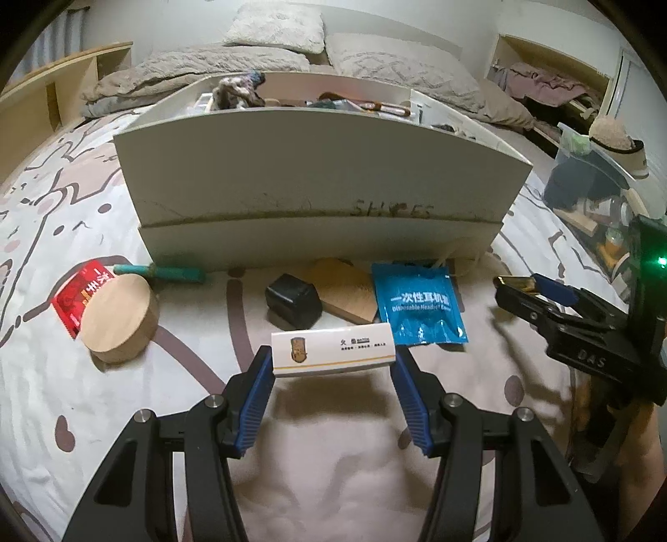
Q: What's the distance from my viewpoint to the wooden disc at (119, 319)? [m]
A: The wooden disc at (119, 319) sits about 0.121 meters away.
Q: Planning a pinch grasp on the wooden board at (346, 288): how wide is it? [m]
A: About 0.056 meters.
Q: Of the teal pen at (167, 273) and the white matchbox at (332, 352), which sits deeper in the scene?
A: the teal pen
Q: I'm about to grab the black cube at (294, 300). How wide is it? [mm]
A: roughly 38 millimeters
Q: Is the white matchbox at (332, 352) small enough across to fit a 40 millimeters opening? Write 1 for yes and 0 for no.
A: 1
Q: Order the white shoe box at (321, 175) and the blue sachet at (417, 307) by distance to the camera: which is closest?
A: The white shoe box is in front.
